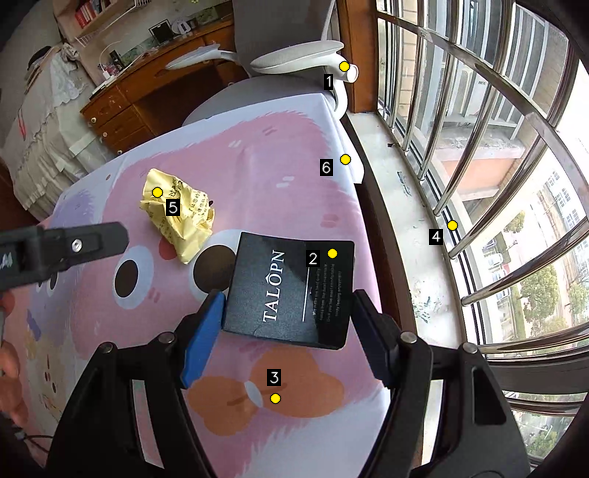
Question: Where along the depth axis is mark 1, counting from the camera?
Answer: Roughly 442 mm

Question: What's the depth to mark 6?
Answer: Roughly 200 mm

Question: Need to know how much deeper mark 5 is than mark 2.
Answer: Roughly 29 mm

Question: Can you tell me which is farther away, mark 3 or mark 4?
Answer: Mark 4

